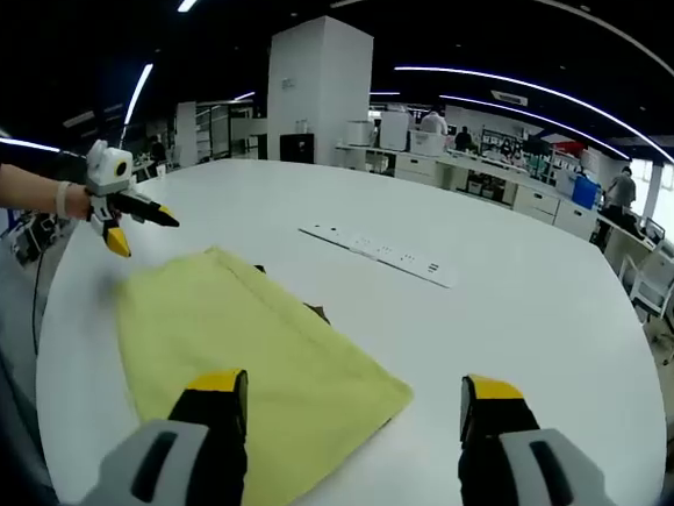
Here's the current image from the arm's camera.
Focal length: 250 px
the spot at pixel (234, 259) range from camera:
35.1 cm
the spot at pixel (544, 297) or the spot at pixel (372, 453) farther away:
the spot at pixel (544, 297)
camera depth of the spot at pixel (371, 283):
32.1 cm
measured depth of the spot at pixel (275, 300):
27.6 cm
the spot at pixel (201, 170) distance from viewpoint:
124.5 cm
depth of the spot at pixel (499, 279):
32.9 cm
